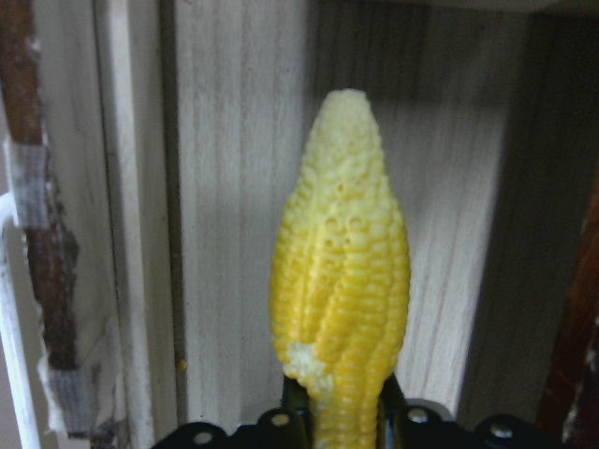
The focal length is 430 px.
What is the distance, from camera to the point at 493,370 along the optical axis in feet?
0.69

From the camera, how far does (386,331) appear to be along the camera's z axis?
0.398 ft

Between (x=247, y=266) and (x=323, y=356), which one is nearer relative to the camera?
(x=323, y=356)

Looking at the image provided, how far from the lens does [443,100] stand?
0.17m

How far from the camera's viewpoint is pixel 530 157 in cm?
17.9

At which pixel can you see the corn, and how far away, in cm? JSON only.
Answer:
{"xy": [341, 280], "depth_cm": 11.6}

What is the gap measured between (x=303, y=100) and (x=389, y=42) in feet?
0.12

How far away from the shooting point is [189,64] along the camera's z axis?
6.35 inches

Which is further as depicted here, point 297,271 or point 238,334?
point 238,334

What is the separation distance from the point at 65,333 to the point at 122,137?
0.189 feet

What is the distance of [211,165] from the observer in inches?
6.84

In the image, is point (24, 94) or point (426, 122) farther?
point (426, 122)

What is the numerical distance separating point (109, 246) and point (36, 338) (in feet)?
0.19

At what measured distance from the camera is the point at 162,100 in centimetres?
16.2

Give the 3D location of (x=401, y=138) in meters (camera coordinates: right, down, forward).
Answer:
(0.039, -0.035, 0.173)

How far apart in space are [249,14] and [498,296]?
0.521 ft

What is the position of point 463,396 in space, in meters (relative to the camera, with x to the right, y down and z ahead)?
(0.080, 0.084, 0.215)

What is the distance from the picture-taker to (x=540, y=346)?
208 millimetres
